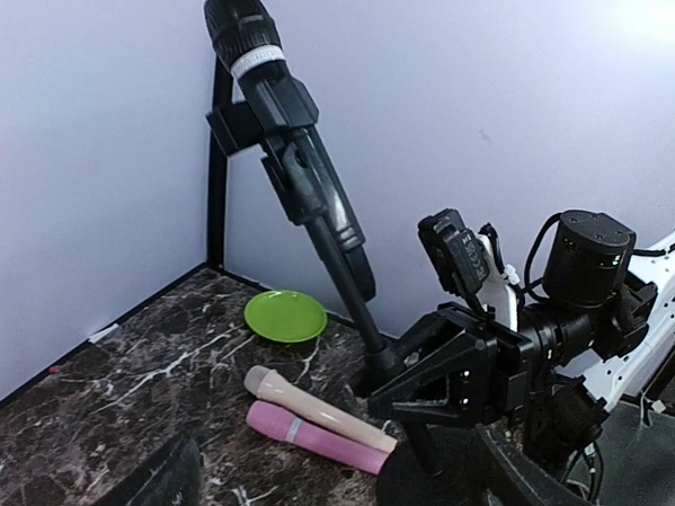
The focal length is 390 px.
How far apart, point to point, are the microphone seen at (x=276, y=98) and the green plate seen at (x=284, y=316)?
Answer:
555 mm
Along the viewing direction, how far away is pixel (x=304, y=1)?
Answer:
594 mm
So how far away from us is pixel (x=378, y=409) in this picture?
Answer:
224 mm
